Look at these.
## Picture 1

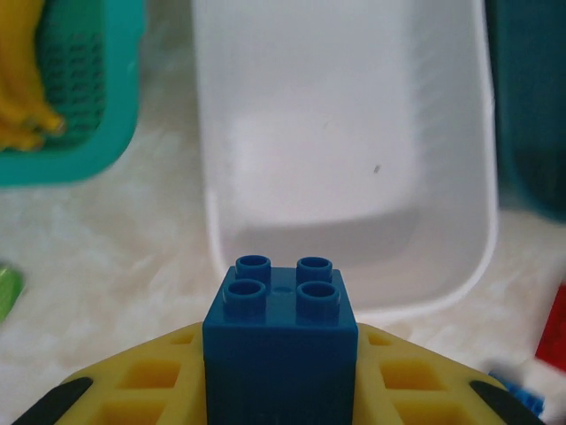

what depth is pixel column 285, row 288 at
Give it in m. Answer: About 0.085m.
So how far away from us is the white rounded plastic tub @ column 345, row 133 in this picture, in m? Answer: About 0.255m.
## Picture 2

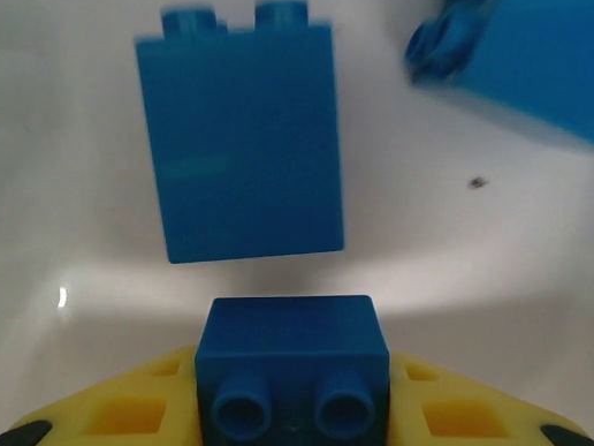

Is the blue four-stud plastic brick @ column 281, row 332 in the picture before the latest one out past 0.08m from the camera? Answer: No.
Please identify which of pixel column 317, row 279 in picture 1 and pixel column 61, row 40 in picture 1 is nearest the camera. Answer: Pixel column 317, row 279 in picture 1.
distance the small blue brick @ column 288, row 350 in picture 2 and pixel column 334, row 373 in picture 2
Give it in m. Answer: About 0.008m.
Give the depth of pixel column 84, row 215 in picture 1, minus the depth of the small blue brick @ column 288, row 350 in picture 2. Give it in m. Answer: 0.168m.
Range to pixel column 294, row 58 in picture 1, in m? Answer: About 0.252m.
